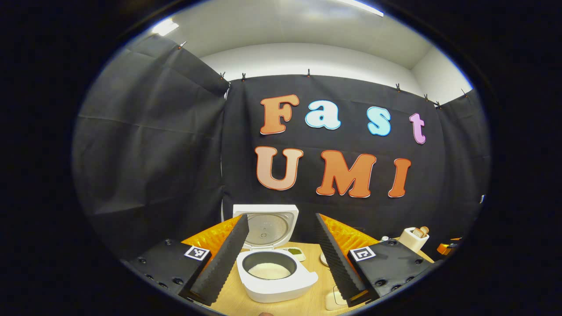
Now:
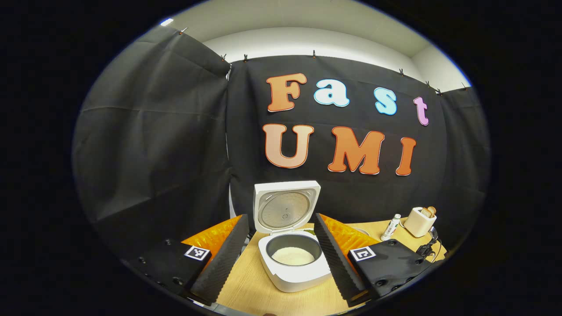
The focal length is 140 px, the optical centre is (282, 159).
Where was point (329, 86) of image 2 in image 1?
[321, 107]
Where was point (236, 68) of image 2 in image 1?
[234, 87]
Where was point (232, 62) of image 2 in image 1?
[230, 80]
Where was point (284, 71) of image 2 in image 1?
[278, 92]
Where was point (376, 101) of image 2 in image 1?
[369, 121]
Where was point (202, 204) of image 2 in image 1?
[193, 217]
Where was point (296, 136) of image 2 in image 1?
[285, 159]
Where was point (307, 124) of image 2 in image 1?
[297, 148]
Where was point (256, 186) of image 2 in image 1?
[235, 206]
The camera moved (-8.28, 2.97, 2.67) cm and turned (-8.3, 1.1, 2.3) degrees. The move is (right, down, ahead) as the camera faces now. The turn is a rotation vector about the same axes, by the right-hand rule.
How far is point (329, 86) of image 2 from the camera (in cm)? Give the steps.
Same point in image 1: (321, 107)
Lens distortion: too large to triangulate
Estimated depth ≈ 78.2 cm
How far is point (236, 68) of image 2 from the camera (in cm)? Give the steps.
Same point in image 1: (234, 87)
Lens distortion: too large to triangulate
Estimated depth ≈ 86.2 cm
